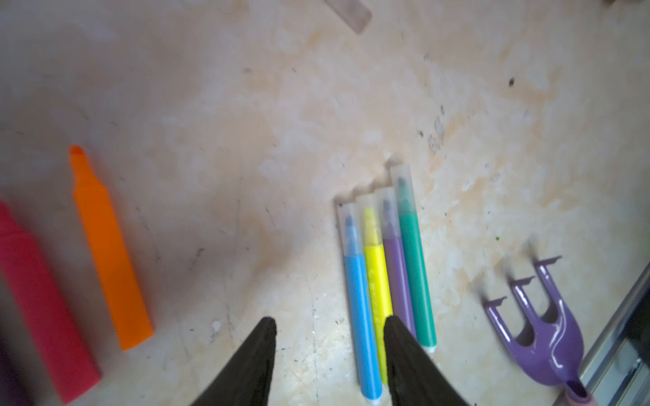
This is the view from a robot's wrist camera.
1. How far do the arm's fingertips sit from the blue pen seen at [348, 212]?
83 mm
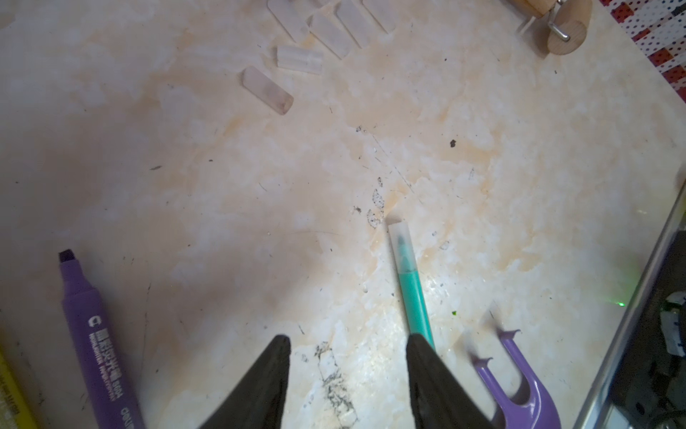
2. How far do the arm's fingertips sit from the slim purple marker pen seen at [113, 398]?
143 mm
